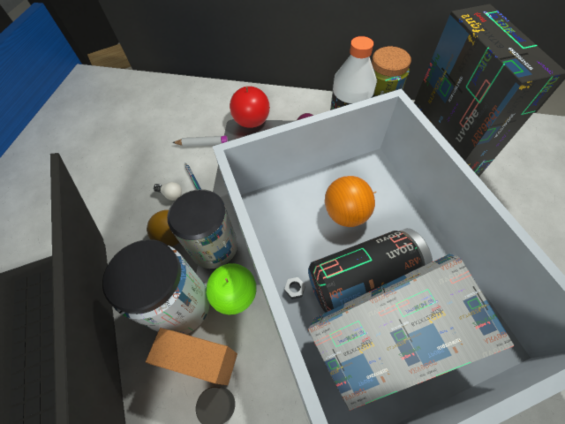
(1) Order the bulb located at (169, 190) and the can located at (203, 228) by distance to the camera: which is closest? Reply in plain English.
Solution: The can, it seems.
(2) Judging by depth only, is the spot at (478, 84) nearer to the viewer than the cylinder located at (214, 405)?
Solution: no
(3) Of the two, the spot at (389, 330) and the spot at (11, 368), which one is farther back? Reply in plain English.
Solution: I'd go with the spot at (11, 368).
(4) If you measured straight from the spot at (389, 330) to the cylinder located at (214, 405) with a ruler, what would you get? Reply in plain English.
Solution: That's roughly 21.2 cm.
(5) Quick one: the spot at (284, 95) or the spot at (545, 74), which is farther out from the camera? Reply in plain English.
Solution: The farther one is the spot at (284, 95).
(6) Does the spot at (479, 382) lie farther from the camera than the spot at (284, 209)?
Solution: no
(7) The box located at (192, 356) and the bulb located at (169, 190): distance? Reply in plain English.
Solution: 27.1 cm
